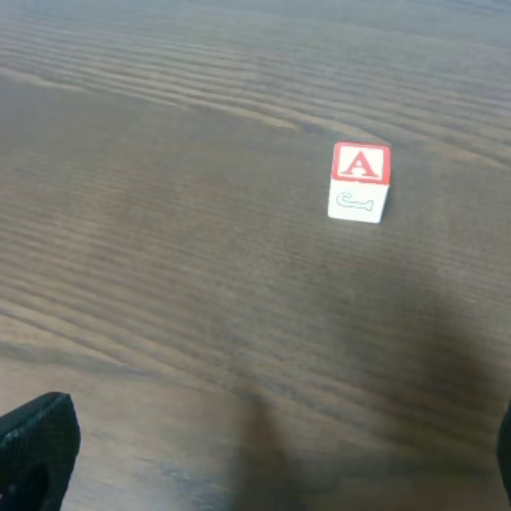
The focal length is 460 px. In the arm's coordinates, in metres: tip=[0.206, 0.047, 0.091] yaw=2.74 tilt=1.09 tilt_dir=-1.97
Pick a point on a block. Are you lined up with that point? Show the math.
Block: pixel (361, 163)
Spot straight below the gripper: (281, 501)
Error right in the picture ≈ 0.040 m
Error up in the picture ≈ 0.153 m
Picture right, in the arm's axes = (cos(yaw), sin(yaw)) = (cos(2.74), sin(2.74)) = (-0.920, 0.391)
Picture up, in the arm's axes = (-sin(yaw), cos(yaw)) = (-0.391, -0.920)
Move = error right * picture right + error up * picture up = 0.040 * (-0.920, 0.391) + 0.153 * (-0.391, -0.920) = (-0.097, -0.125) m
Goal = tip + move = (0.206, 0.047) + (-0.097, -0.125) = (0.109, -0.078) m
Distance to move = sqrt((-0.097)^2 + (-0.125)^2) = 0.158 m
Lined up (within 0.02 m)? 0.158 >= 0.02, so no
